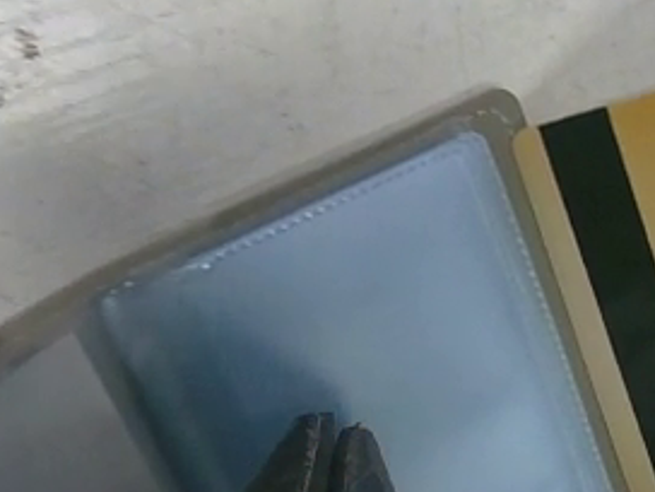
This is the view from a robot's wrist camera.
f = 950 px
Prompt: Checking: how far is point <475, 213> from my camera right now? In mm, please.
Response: Around 158 mm

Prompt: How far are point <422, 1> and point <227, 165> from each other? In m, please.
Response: Around 0.044 m

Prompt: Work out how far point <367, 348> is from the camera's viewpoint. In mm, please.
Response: Around 153 mm

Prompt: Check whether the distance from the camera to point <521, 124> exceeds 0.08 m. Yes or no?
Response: Yes

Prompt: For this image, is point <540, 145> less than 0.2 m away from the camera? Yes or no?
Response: Yes

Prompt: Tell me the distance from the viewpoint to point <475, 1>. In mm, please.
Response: Around 168 mm

